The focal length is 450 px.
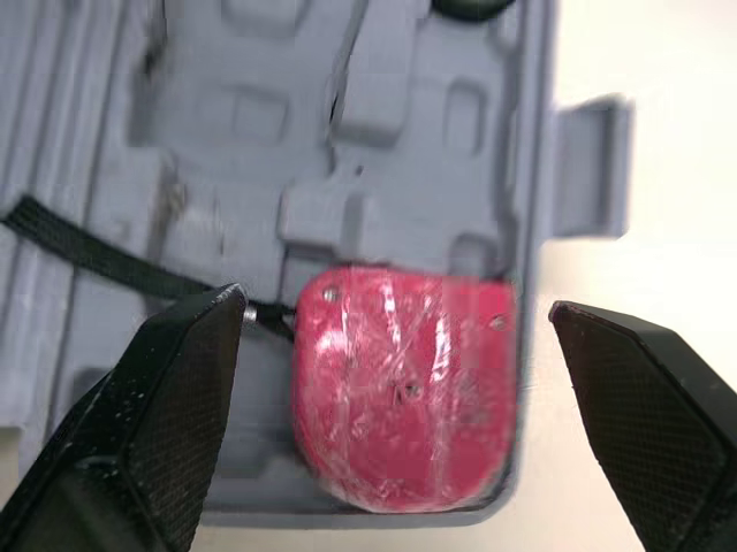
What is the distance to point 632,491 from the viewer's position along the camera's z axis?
0.073 metres

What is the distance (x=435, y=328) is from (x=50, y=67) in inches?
4.24

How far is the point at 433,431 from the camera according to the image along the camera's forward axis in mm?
107

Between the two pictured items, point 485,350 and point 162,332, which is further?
point 485,350

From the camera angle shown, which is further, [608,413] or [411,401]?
[411,401]

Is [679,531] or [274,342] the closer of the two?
[679,531]

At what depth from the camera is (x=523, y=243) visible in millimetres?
132

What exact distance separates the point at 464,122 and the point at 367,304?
2.68 inches

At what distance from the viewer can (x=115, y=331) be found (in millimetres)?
106

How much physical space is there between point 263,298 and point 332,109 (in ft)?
0.189

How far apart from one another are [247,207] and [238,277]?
1.9 centimetres

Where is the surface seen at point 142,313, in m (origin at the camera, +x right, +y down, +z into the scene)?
(-0.055, 0.008, 0.107)

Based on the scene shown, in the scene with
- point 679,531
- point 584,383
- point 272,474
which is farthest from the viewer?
point 272,474

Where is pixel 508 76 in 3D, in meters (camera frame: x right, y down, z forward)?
(0.044, -0.065, 0.142)

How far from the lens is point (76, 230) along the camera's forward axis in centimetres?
9.7

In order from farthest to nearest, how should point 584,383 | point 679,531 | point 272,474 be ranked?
1. point 272,474
2. point 584,383
3. point 679,531

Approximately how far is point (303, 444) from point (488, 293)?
0.061 meters

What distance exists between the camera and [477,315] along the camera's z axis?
0.388 ft

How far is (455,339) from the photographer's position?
0.114 metres

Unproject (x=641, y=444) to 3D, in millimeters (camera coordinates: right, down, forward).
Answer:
(43, 26, 71)

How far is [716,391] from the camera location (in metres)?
0.062

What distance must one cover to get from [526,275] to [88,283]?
11.5 cm

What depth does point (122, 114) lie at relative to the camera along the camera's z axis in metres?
0.108
